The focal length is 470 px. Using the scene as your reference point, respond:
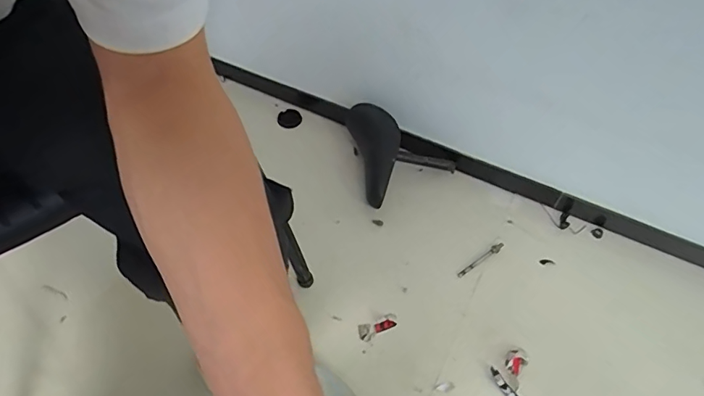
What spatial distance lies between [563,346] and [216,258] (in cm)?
72.8

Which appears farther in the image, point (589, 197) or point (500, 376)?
point (589, 197)

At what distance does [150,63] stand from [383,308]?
62.7 cm

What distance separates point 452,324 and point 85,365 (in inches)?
23.99

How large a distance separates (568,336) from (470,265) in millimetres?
197

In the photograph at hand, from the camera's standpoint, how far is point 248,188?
0.261m

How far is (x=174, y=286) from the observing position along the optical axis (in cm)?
24.3

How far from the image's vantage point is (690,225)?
0.824 m

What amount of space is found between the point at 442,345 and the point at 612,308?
320 mm

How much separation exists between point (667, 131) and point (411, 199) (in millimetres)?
447

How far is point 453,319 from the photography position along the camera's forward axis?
0.810 m

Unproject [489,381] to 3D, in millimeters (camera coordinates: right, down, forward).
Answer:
(217, 290, 750)

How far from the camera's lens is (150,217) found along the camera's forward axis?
0.256 metres

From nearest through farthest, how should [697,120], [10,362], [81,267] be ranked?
[697,120], [10,362], [81,267]

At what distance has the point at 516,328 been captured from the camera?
31.84 inches

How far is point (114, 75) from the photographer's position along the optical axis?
287mm

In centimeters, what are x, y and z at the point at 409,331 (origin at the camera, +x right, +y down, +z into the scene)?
(9.6, 22.3, 79.5)

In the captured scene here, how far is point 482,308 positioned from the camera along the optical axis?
2.712 feet

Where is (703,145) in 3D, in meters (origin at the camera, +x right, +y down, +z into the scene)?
(0.485, -0.072, 0.654)

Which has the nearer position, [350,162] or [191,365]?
[191,365]

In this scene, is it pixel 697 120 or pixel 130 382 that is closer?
pixel 697 120

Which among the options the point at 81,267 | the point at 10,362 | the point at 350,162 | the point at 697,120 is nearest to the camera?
the point at 697,120

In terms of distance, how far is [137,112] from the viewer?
281 mm
